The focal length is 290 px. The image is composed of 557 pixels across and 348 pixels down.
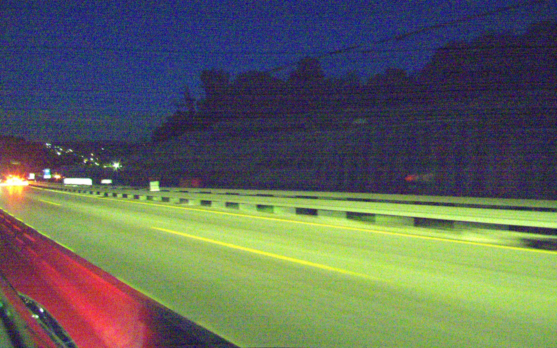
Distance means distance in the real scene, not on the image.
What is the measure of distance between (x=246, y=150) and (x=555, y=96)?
62146 millimetres

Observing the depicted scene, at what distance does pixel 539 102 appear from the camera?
5051 cm

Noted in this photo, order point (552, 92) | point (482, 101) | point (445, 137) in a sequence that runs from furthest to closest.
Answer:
point (482, 101) > point (552, 92) > point (445, 137)

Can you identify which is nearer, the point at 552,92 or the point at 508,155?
the point at 508,155

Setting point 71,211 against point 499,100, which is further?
point 499,100

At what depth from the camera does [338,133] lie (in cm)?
5831

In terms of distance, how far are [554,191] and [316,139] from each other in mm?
37771

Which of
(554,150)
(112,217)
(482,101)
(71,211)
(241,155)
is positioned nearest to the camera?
(112,217)

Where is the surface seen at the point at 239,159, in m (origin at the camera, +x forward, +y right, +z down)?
(77.84, -9.41, -3.43)

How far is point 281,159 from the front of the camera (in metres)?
68.1

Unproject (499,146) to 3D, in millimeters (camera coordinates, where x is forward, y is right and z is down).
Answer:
(41788, 32621, -3770)

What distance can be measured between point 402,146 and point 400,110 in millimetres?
22386

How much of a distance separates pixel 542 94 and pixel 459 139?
21344 millimetres

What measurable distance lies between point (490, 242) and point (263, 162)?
47.1 metres

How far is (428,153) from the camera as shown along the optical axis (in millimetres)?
47626

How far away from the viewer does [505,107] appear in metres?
54.2

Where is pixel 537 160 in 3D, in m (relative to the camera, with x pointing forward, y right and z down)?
(38.58, 35.04, -1.65)

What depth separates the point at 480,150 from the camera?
43.2 meters

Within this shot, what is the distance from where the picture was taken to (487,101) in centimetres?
5672

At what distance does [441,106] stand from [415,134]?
19678 mm

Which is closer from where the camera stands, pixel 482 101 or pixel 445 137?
pixel 445 137

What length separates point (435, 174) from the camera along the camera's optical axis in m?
46.5

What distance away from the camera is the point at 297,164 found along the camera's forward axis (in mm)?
64619
